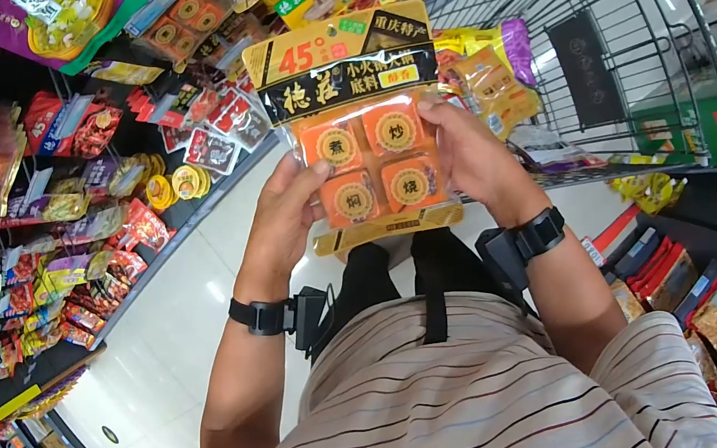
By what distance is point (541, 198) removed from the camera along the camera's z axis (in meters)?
0.311

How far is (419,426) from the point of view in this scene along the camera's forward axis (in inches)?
7.45

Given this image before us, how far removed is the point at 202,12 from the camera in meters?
0.498

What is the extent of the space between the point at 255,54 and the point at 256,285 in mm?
238

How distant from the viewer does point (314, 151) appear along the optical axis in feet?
1.139

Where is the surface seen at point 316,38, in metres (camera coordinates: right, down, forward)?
(-0.039, -0.185, 0.301)

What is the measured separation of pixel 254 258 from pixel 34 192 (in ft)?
1.573

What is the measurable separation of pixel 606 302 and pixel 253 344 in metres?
0.378

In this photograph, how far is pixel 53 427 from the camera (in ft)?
5.954

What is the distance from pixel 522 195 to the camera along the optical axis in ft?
1.008

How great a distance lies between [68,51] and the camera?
0.959ft

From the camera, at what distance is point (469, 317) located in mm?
367

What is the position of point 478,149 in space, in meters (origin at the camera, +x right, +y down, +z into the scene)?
(0.115, -0.071, 0.308)

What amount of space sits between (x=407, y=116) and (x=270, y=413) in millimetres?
357

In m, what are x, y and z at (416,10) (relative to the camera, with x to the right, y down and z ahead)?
(0.060, -0.209, 0.284)

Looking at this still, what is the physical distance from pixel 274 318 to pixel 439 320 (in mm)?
178

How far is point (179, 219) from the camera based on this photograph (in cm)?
122.0

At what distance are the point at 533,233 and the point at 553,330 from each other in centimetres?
11.3
